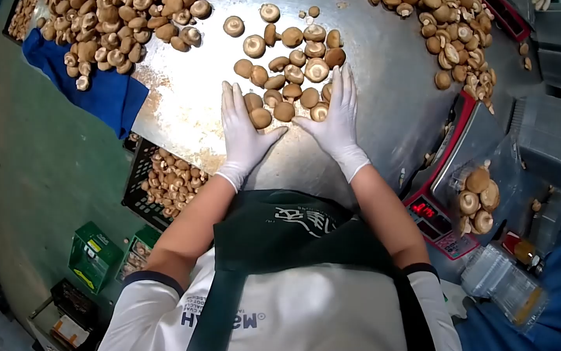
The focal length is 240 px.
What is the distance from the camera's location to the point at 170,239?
338 millimetres

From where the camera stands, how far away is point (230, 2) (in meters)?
0.394

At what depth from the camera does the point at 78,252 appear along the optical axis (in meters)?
1.467

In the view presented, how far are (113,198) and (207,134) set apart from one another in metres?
1.398

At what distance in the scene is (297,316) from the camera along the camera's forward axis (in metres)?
0.200

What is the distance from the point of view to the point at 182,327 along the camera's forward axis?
0.556ft

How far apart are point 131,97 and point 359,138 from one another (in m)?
0.513

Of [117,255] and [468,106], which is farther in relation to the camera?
[117,255]

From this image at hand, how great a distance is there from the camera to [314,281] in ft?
0.710

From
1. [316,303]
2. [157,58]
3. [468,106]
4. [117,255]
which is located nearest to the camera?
[316,303]

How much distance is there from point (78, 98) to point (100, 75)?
102mm

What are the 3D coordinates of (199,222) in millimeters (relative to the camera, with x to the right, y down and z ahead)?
(-128, 77, 363)

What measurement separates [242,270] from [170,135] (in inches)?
14.59

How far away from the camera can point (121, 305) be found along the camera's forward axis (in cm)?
20.5

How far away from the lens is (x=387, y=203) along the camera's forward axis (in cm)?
37.4

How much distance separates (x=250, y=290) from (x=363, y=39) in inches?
18.83

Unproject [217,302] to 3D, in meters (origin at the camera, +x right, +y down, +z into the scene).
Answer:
(-0.056, 0.120, 0.197)

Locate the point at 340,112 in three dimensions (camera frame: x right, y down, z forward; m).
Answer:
(0.107, -0.109, 0.405)

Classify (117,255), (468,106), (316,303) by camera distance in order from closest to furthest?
(316,303) → (468,106) → (117,255)

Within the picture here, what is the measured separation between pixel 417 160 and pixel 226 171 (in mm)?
414

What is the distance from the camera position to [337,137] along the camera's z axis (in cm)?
41.2

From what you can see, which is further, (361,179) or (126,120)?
(126,120)

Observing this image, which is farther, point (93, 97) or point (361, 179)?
point (93, 97)
